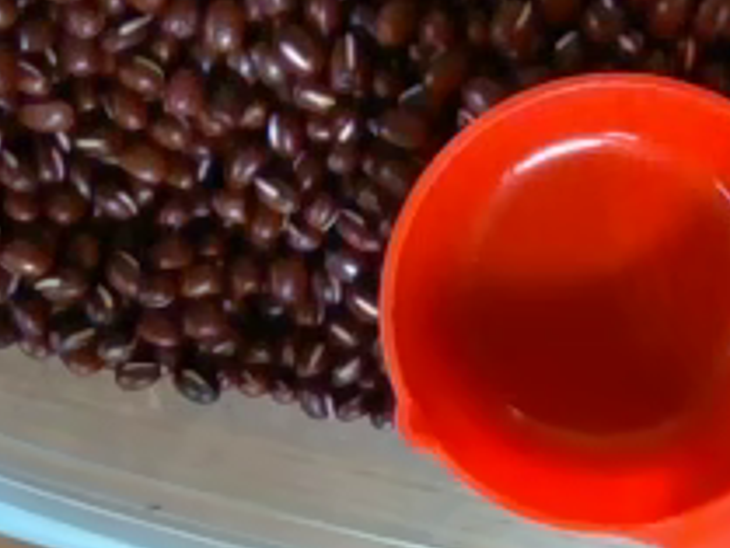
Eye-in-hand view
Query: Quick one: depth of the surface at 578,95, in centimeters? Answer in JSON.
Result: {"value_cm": 14}
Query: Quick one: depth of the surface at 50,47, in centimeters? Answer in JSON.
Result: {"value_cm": 17}
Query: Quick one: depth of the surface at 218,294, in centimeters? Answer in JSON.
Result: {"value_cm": 18}
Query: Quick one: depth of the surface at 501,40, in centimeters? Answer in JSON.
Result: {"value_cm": 16}
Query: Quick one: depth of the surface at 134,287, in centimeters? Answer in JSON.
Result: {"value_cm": 18}
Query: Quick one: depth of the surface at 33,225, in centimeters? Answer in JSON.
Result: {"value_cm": 17}
